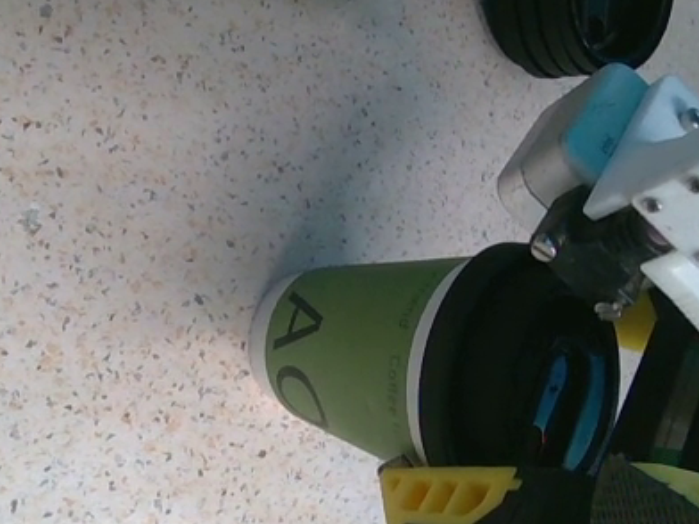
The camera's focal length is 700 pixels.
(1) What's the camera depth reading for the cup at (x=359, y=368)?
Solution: Roughly 22.9 cm.
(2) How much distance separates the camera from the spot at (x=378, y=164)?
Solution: Roughly 33.8 cm.
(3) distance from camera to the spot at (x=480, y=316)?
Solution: Roughly 20.9 cm.
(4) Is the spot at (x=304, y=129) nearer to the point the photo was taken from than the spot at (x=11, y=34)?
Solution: No.
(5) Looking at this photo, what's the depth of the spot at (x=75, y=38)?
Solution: Roughly 22.8 cm.
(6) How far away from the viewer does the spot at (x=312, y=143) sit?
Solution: Roughly 30.8 cm.
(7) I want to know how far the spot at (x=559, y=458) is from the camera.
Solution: Roughly 22.4 cm.
